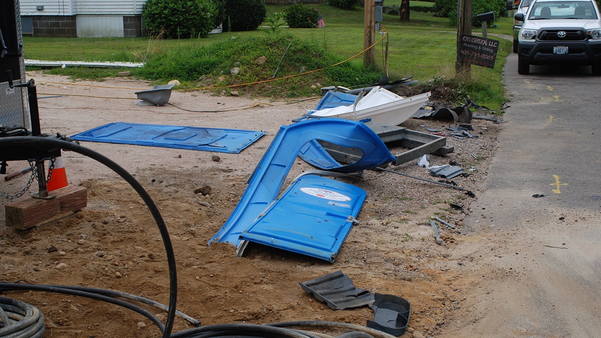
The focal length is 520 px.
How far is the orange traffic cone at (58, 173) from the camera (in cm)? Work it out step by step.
Edge pixels: (56, 157), (61, 188)
True span ≈ 28.9 cm
Span in pixels = √((61 - 56)² + (188 - 157)²) = 31 px
Depth = focal length · true span / span in pixels = 520 · 28.9 / 31 = 484.8 cm
